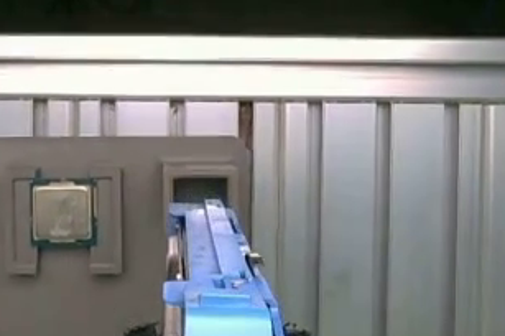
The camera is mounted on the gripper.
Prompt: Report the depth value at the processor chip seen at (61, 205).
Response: About 35.9 cm

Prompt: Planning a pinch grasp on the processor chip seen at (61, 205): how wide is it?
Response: About 3.4 cm

